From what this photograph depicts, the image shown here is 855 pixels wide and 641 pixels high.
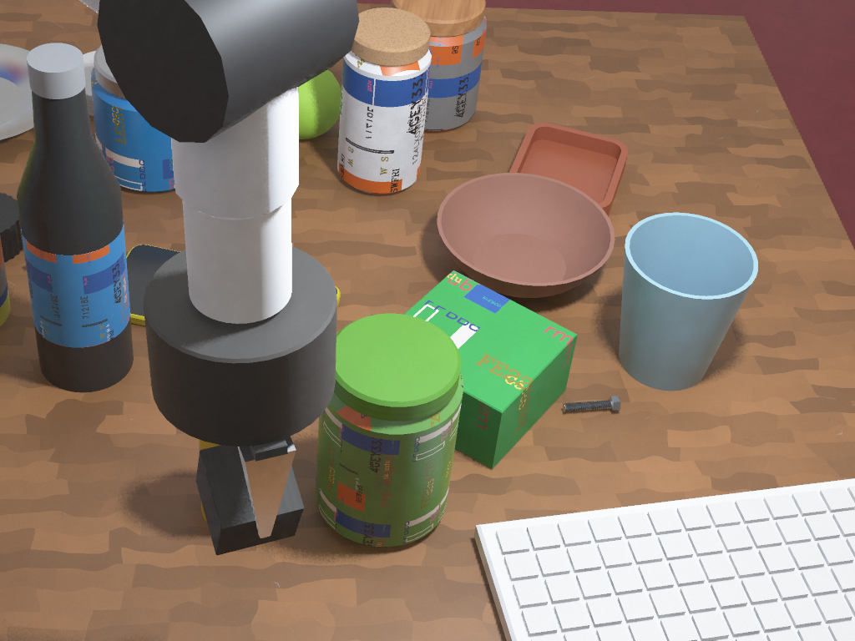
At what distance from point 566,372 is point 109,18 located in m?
0.50

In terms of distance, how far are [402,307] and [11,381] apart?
0.879 ft

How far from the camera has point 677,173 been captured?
114.2 centimetres

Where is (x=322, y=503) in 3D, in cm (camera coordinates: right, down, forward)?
(-6.2, 10.8, 83.6)

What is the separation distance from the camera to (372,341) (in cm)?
78.8

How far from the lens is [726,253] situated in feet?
3.10

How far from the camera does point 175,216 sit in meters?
1.05

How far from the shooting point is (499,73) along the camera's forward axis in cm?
122.7

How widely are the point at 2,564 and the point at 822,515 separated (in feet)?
1.59

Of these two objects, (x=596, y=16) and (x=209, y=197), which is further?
(x=596, y=16)

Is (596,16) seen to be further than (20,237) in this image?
Yes

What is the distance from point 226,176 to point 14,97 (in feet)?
2.19

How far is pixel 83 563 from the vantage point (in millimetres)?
811

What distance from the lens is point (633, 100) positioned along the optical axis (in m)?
1.21

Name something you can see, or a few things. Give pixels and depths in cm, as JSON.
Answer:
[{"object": "bolt", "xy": [596, 405], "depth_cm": 93.2}, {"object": "bottle", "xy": [73, 233], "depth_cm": 82.1}]

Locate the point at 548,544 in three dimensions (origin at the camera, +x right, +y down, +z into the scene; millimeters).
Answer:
(71, 131, 829)

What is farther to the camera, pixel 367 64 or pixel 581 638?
pixel 367 64

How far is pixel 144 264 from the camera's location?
3.258 ft
